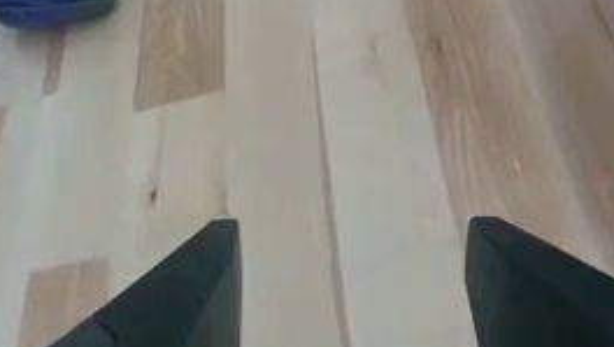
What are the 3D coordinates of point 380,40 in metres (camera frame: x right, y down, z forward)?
(0.033, -0.060, 0.336)

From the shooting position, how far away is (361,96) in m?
0.322

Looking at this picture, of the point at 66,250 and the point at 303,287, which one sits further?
the point at 66,250

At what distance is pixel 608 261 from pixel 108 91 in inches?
9.30

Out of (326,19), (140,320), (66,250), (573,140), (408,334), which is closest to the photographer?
(140,320)

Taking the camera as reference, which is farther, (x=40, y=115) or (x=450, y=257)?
(x=40, y=115)

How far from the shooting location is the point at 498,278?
0.094 meters

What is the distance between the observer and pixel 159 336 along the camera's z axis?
0.071m

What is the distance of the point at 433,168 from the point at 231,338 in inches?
8.19

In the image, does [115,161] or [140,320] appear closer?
[140,320]

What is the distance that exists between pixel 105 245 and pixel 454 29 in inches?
6.89

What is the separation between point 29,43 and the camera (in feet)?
1.324

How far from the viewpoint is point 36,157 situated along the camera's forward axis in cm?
35.4

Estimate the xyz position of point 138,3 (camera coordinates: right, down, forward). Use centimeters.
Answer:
(-9.0, -9.1, 39.5)

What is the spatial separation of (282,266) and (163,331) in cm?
21.7

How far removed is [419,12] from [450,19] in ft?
0.049

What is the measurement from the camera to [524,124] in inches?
11.54

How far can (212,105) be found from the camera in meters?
0.342

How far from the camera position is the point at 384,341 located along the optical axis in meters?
0.262

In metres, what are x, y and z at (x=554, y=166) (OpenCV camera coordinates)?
(0.090, -0.003, 0.280)

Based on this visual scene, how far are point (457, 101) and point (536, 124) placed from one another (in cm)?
3.3

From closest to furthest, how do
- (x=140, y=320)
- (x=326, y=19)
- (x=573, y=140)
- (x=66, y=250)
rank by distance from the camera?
(x=140, y=320), (x=573, y=140), (x=66, y=250), (x=326, y=19)

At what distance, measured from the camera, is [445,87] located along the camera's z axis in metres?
0.312
